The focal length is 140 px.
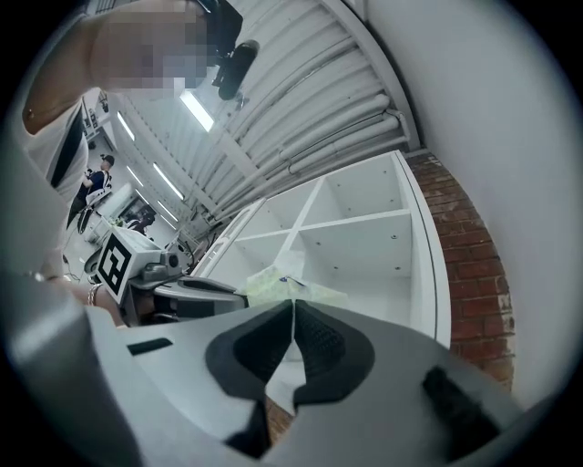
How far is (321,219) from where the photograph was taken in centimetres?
45.6

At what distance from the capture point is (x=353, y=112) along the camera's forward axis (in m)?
0.715

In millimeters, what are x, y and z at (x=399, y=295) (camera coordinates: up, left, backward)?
(-175, -292, -301)

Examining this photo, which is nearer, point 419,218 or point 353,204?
point 419,218

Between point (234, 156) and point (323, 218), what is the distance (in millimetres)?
1828

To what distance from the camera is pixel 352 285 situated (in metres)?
0.413

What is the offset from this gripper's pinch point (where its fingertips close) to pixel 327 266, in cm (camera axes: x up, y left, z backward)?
(-6.4, -12.3, -34.3)

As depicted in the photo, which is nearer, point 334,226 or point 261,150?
point 334,226

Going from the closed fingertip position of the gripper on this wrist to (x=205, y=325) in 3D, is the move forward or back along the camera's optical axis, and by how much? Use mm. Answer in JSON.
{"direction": "back", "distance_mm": 52}

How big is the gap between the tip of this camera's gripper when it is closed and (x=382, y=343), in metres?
0.078

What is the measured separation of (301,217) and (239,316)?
1.142 ft

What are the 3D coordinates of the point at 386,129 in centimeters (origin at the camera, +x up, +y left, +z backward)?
(70.3, -64.3, -70.4)

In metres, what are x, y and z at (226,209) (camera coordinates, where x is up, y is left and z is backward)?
(0.438, 1.274, -2.452)

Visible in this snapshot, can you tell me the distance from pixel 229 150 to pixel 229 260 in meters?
1.711

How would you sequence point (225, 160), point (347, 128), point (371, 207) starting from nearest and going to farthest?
point (371, 207), point (347, 128), point (225, 160)

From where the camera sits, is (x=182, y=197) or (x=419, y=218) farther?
(x=182, y=197)

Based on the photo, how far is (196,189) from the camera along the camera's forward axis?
3014 millimetres

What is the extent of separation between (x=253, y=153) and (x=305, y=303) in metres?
2.117

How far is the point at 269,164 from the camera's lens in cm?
133.7

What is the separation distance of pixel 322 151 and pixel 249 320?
124.4 cm

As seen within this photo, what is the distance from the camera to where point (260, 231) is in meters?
0.778

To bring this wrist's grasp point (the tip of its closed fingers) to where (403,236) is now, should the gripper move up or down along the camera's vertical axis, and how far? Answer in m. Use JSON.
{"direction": "up", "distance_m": 0.044}

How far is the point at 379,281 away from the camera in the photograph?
36.5cm

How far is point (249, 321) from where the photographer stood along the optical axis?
0.227ft

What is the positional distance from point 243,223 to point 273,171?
958 millimetres

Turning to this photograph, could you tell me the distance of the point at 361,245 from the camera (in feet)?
1.000

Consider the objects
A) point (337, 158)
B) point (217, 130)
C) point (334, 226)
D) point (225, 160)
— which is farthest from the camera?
point (225, 160)
